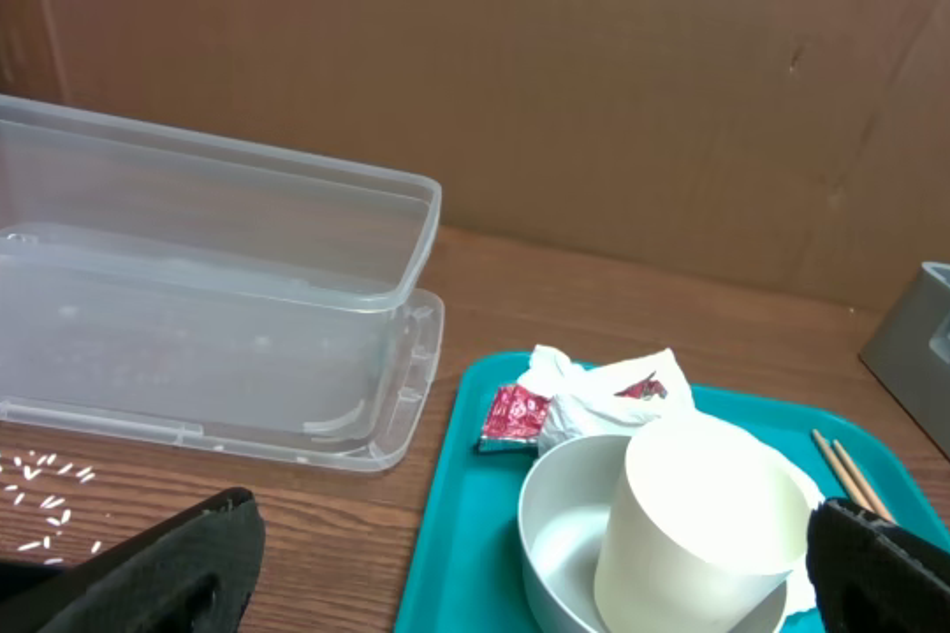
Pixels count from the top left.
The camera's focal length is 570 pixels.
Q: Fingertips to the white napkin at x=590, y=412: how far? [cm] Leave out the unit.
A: 24.4
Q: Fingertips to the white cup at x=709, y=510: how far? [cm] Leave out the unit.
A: 13.5
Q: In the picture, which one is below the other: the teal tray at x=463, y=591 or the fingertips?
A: the teal tray at x=463, y=591
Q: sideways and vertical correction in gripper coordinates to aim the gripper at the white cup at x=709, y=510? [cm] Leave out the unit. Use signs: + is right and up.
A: [6.3, -8.3]
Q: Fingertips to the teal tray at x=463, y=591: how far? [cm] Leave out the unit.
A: 18.9
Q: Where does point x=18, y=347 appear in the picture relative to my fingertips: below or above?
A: above
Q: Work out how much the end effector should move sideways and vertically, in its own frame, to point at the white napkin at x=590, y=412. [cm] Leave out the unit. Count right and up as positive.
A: [3.0, -12.5]
